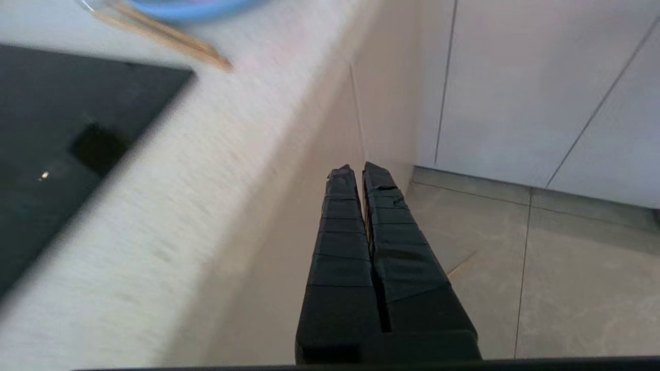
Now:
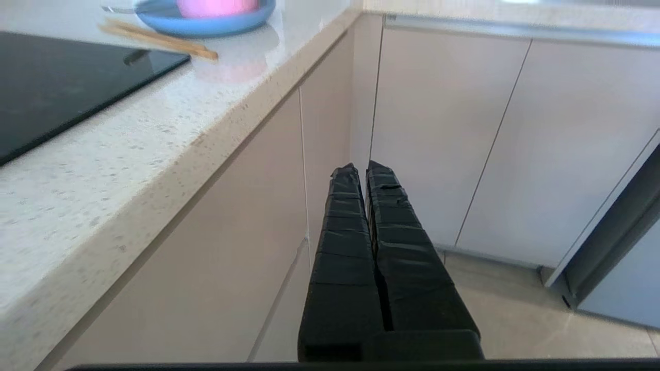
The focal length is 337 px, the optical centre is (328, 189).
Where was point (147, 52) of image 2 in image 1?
[135, 71]
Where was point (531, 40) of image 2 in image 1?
out of view
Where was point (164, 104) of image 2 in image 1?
[158, 182]
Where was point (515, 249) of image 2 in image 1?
[628, 191]
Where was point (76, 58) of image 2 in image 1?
[59, 93]
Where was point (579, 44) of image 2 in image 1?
out of view
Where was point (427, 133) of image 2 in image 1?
[521, 60]
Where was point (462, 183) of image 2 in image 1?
[565, 119]
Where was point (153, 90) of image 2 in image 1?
[146, 151]
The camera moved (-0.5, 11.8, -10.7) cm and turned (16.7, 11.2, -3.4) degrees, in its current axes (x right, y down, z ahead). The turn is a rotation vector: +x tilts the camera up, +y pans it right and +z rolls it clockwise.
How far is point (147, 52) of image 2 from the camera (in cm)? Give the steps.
Same point in image 1: (135, 71)
Lens distortion: small
Corrected for the turn = (135, 71) rotated by (-16.7, -11.2, 3.4) degrees = (58, 151)
Disparity in y = 151 − 52 = 99 px
Pixels from centre = 151 − 189 = -38 px
Depth = (focal length × move down − pixels from centre × move ahead) / disparity = (337 × 11.8 − (-38) × (-10.7)) / 99 = (3976.6 − 406.6) / 99 = 3570 / 99 = 36.1 cm
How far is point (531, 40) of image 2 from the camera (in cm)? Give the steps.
Same point in image 1: out of view, so can't triangulate
Estimated depth ≈ 67.0 cm
